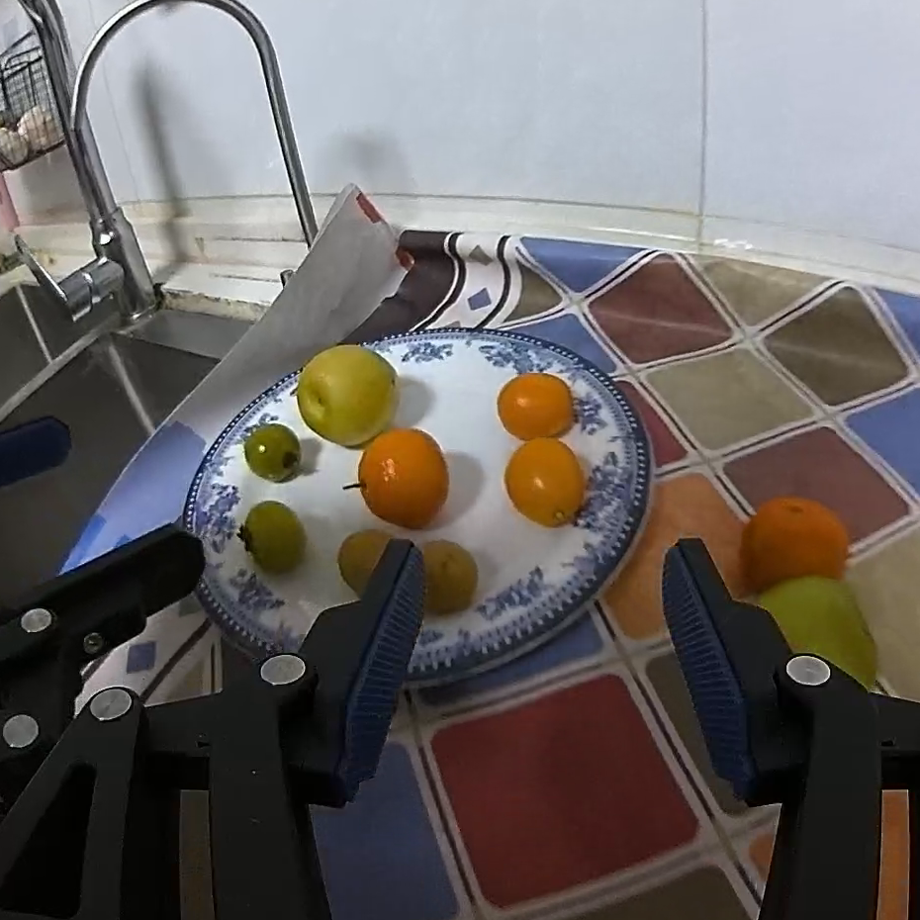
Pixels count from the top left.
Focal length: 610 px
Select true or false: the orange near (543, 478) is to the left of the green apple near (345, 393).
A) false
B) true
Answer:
A) false
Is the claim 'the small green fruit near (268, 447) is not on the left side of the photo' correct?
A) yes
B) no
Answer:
B) no
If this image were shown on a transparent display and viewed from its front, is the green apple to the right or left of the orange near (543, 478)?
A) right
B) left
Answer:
B) left
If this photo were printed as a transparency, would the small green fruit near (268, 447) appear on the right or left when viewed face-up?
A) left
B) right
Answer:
A) left
